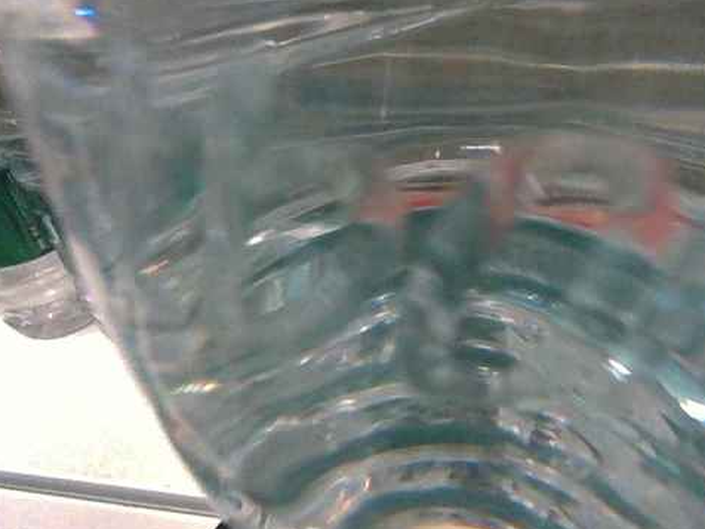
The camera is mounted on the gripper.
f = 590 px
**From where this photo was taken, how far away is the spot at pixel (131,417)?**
332 mm.

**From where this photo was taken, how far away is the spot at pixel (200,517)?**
282 mm.

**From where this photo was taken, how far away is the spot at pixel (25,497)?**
308 mm.

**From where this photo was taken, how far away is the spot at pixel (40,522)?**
309 mm.

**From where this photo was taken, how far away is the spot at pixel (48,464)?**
317 mm.

